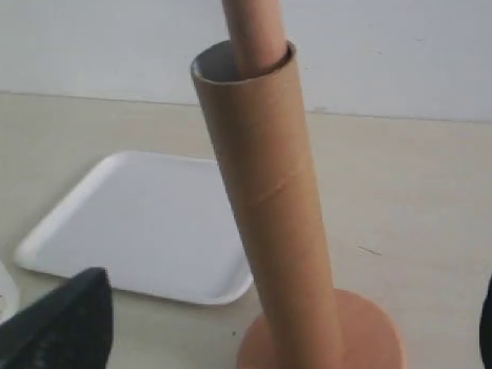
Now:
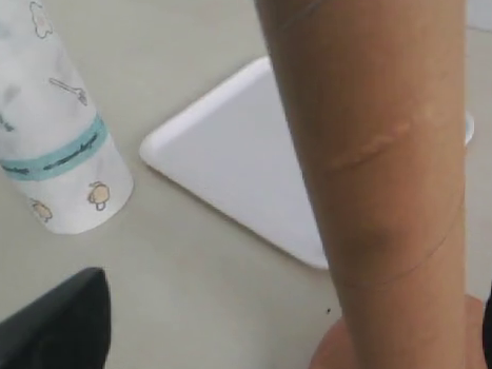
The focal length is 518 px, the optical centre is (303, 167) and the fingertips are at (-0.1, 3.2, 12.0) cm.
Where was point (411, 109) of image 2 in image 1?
[294, 163]
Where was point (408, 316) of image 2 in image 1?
[307, 284]
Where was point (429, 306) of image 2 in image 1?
[316, 275]
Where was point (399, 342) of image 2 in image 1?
[304, 305]
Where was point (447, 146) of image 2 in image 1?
[310, 180]
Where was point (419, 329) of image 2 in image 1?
[313, 293]
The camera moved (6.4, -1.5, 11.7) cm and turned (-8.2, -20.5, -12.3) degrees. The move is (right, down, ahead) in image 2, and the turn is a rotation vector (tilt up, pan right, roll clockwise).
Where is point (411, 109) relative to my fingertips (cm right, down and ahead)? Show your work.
In image 1: (294, 163)
Lens distortion: small
Without the rotation = (294, 163) rotated by (8.2, 20.5, 12.3) degrees = (496, 105)
Shift in x = 496 − 411 = 85 px
Pixels from centre = 496 − 303 = 193 px
Depth = (focal length × move right − pixels from centre × move ahead) / shift = (518 × 6.4 − 193 × 11.7) / 85 = (3315.2 − 2258.1) / 85 = 1057.1 / 85 = 12.4 cm
Right of the camera = (x − centre x) × depth / focal length = (411 − 303) × 12.4 / 518 = 2.6 cm
Down from the camera = (y − centre y) × depth / focal length = (109 − 167) × 12.4 / 518 = -1.4 cm
From the fingertips = (right, down, depth) − fingertips = (2.6, -1.4, 12.4) − (-0.1, 3.2, 12.0) = (2.7, -4.6, 0.4) cm
Between the fingers? no
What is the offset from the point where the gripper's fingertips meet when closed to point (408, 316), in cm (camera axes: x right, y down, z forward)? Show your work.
In image 1: (307, 284)
Lens distortion: small
Without the rotation = (307, 284) rotated by (8.2, 20.5, 12.3) degrees = (479, 231)
Shift in y = 231 − 316 = -85 px
Pixels from centre = 231 − 167 = 64 px
Depth = (focal length × move down − pixels from centre × move ahead) / shift = (518 × (-1.5) − 64 × 11.7) / (-85) = (-777 − 748.8) / (-85) = -1525.8 / (-85) = 18.0 cm
Right of the camera = (x − centre x) × depth / focal length = (408 − 303) × 18.0 / 518 = 3.6 cm
Down from the camera = (y − centre y) × depth / focal length = (316 − 167) × 18.0 / 518 = 5.2 cm
From the fingertips = (right, down, depth) − fingertips = (3.6, 5.2, 18.0) − (-0.1, 3.2, 12.0) = (3.7, 2.0, 6.0) cm
Between the fingers? no
